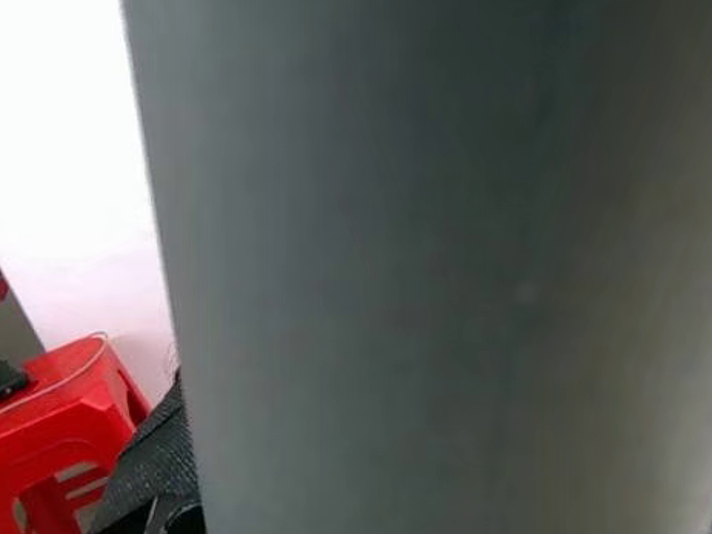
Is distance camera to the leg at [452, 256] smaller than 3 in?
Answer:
yes
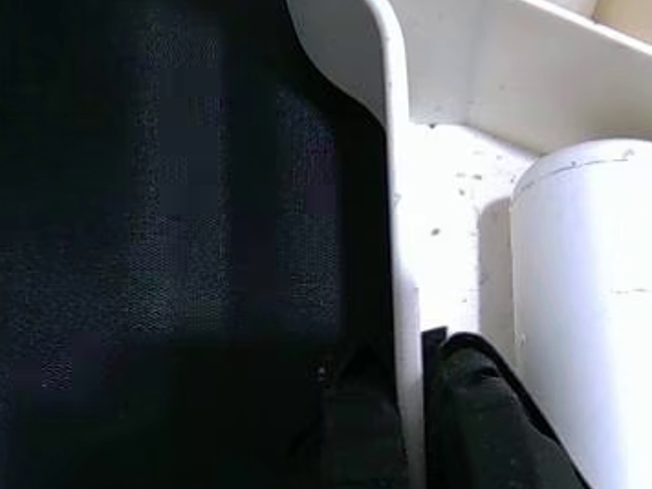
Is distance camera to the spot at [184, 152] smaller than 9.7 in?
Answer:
yes
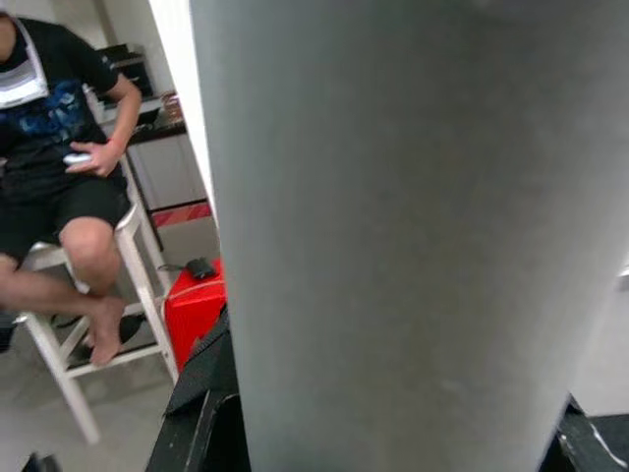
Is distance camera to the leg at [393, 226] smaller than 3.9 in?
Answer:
yes
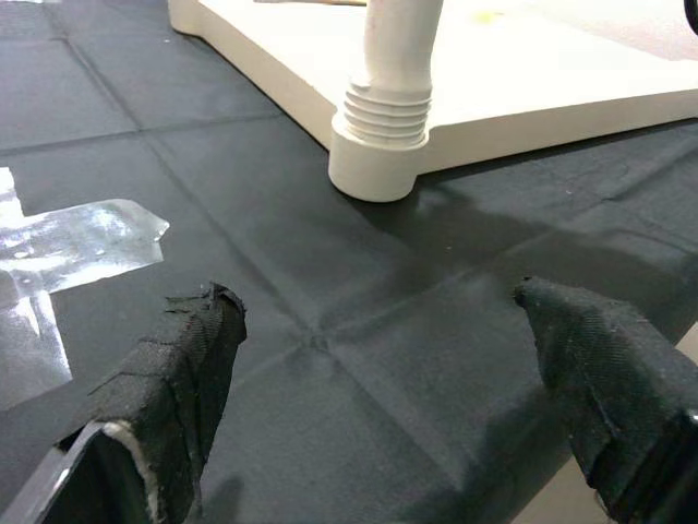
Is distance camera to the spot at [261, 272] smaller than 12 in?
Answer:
yes
